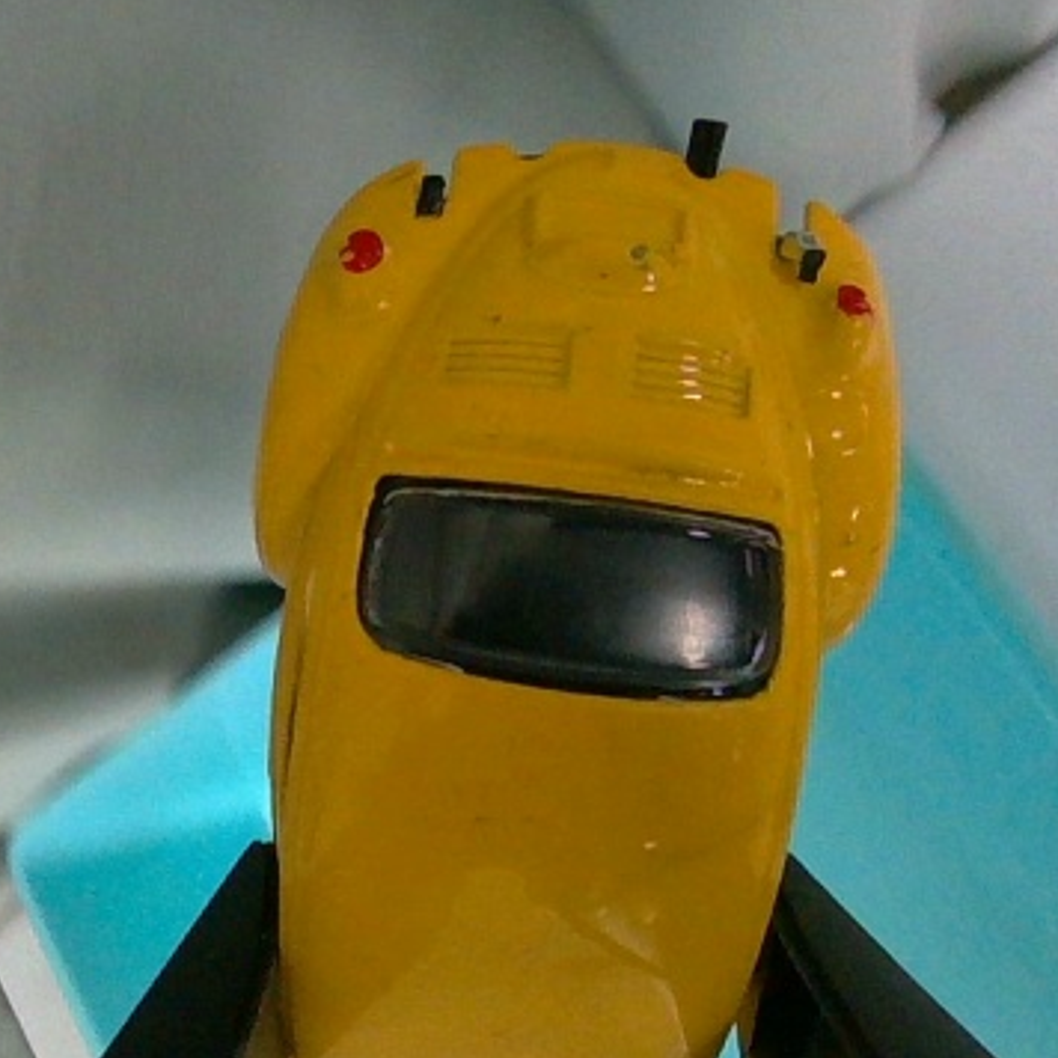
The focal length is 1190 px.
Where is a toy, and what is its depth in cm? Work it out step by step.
Position in the image: (575, 646)
Edge pixels: (286, 612), (819, 663)
Span in the image = sqrt((819 - 286)^2 + (663 - 612)^2) = 535 px
Physical span: about 3.5 cm
Distance = focal length * physical span / span in the image = 1190 * 3.5 / 535 = 7.8 cm
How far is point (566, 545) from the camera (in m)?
0.07
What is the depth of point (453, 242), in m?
0.08
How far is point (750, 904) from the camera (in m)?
0.08
